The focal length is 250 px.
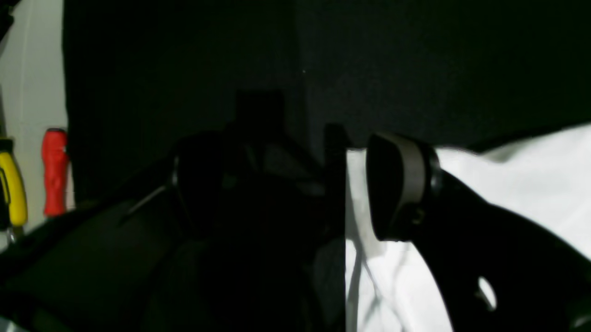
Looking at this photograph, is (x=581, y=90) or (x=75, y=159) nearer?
(x=581, y=90)

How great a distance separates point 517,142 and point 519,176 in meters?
0.021

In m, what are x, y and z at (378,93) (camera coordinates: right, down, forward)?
(0.054, -0.052, 0.173)

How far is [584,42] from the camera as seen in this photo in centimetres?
14.4

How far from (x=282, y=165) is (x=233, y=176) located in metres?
0.040

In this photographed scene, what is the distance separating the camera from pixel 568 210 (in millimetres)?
146

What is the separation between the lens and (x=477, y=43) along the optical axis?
0.160 meters

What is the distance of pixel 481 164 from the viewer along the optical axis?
0.504 feet

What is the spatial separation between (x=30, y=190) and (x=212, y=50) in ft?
0.740

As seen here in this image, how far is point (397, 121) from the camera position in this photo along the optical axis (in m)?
0.171

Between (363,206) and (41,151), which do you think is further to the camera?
(41,151)

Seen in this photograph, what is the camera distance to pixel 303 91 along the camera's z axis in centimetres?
18.4

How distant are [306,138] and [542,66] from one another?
152 millimetres

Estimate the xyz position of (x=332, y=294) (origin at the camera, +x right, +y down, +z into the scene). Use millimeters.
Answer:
(23, 92, 183)

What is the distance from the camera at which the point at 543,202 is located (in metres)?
0.149

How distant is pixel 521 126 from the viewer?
153 millimetres

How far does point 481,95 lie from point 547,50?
4.4cm

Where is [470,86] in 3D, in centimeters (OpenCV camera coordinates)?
(10.9, -5.3, 16.0)

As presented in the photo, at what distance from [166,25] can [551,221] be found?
1.012 ft

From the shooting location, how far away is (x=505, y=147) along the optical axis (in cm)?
15.5
